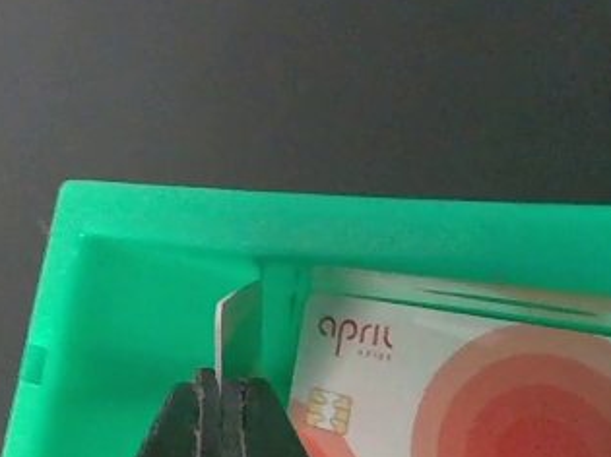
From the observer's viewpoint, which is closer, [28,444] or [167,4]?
[28,444]

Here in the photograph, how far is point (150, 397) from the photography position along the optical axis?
0.152 metres

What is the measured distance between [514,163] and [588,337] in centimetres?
4.4

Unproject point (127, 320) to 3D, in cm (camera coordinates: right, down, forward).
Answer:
(-3.4, 1.8, 14.5)

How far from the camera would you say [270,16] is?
0.762ft

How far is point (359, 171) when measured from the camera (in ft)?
0.664

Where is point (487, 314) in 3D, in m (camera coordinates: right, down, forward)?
(0.038, 0.018, 0.168)

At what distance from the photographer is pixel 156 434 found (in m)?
0.079

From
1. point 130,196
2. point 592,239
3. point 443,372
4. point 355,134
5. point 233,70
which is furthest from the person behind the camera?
point 233,70

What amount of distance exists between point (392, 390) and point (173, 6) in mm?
154

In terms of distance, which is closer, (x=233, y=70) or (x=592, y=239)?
(x=592, y=239)

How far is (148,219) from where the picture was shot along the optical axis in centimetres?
12.8

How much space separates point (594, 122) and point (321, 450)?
9.5 cm

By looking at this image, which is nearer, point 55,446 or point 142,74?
point 55,446

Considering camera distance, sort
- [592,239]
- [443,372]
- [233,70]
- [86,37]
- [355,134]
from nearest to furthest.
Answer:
[592,239]
[443,372]
[355,134]
[233,70]
[86,37]

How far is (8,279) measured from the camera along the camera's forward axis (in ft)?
0.901

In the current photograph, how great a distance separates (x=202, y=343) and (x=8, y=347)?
13.5cm

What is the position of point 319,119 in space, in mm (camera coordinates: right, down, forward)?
(3, -31, 213)

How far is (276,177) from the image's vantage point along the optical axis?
0.217 metres

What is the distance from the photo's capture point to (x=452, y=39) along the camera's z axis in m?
0.196

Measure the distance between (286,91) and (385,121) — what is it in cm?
3.6

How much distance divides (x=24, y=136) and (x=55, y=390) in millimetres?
181

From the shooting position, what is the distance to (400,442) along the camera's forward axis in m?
0.173
